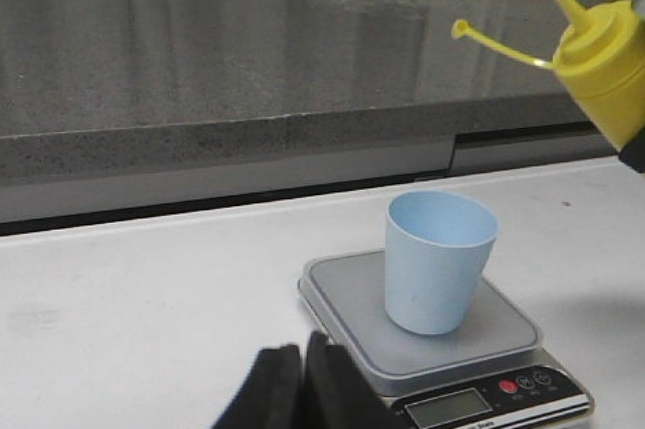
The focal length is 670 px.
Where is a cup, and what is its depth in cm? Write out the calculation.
Position in the image: (439, 231)
Endpoints: (426, 333), (446, 193)
Size in pixels = sqrt((446 - 426)**2 + (333 - 193)**2) = 141 px
True size ~ 10.1 cm
Distance = focal length * true size / size in pixels = 670 * 10.1 / 141 = 48.0 cm
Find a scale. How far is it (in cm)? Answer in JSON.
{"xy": [484, 396], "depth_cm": 44.9}
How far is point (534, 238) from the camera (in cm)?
67.3
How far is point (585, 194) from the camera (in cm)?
76.8
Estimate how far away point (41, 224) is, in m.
0.62
